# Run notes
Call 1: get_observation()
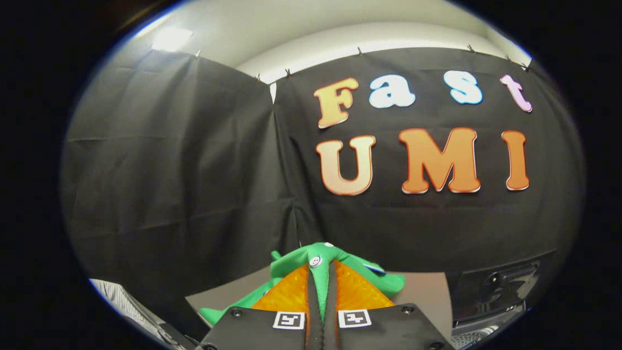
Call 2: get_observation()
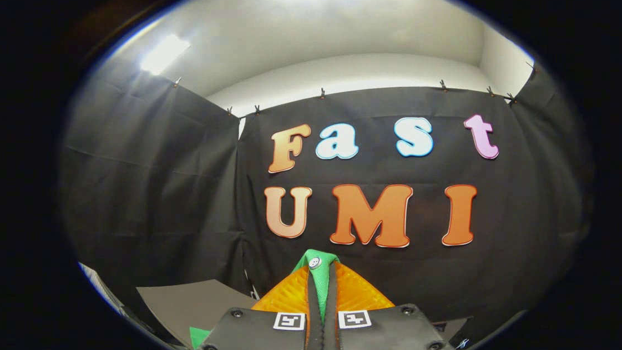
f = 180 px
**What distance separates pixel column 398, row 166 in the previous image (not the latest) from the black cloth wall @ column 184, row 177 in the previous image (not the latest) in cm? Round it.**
90 centimetres

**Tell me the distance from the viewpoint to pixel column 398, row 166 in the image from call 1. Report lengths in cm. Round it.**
74 centimetres

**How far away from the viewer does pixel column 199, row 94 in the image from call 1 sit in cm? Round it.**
62 centimetres

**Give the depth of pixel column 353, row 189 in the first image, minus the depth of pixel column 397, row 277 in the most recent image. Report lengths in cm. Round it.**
26 centimetres

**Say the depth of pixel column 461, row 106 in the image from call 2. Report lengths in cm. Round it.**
68 centimetres

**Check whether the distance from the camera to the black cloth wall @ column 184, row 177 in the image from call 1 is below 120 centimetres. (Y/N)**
Y

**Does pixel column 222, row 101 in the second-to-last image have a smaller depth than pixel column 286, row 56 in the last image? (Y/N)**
Y

